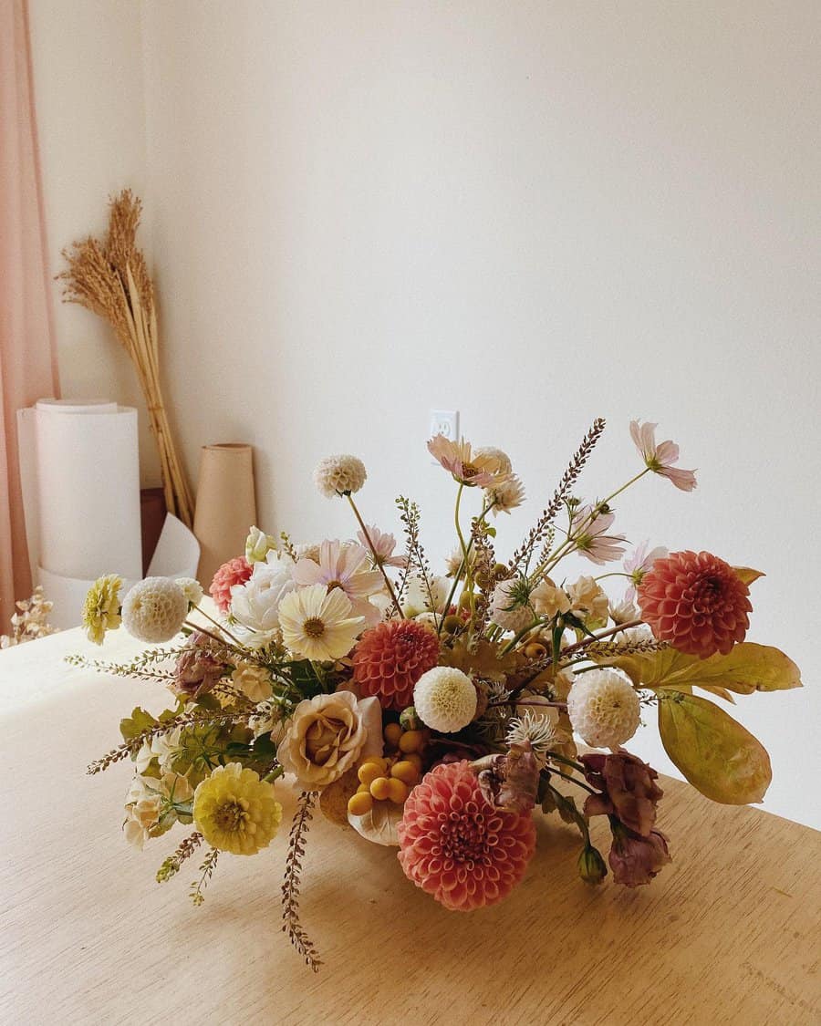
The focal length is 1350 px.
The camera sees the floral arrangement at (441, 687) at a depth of 41.0 in.
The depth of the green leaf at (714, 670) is 43.4 in.
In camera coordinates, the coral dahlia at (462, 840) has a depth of 39.5 in.
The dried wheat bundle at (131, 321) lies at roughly 119.4 in from the camera.
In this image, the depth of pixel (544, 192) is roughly 86.5 in.
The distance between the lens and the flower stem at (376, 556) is 46.8 in.
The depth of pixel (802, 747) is 78.9 in.
